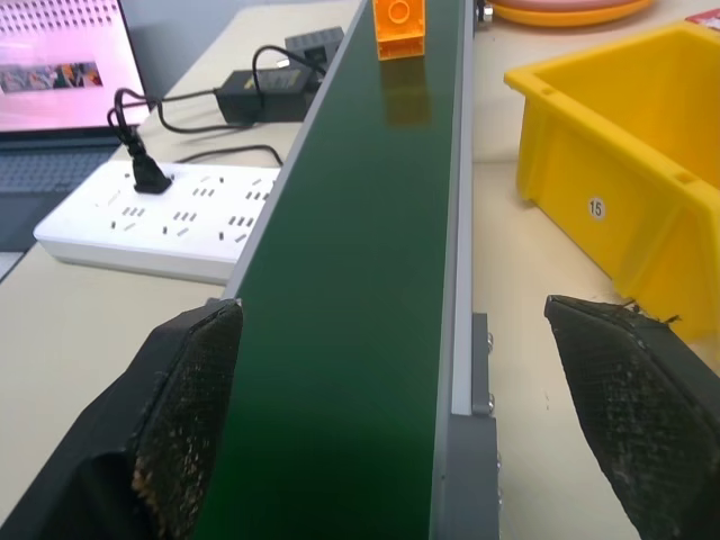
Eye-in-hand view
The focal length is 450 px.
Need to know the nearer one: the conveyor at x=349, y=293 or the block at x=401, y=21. conveyor
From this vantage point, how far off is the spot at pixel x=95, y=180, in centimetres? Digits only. 33.0
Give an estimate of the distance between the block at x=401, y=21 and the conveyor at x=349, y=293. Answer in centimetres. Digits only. 20.5
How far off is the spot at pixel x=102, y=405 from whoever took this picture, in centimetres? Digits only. 6.1
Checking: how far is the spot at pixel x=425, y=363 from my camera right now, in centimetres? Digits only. 14.2
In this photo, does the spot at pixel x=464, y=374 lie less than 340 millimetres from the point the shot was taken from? Yes
